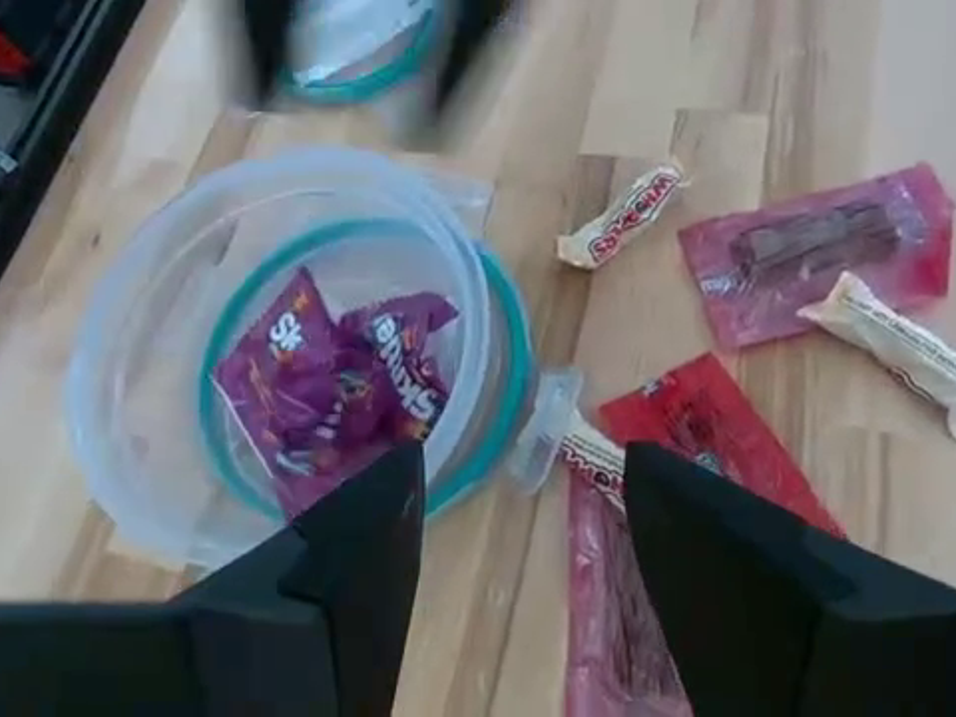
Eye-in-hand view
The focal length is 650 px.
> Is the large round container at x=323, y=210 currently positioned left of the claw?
yes
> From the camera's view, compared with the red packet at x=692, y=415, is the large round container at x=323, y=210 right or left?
left
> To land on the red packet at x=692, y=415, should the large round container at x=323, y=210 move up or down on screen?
down
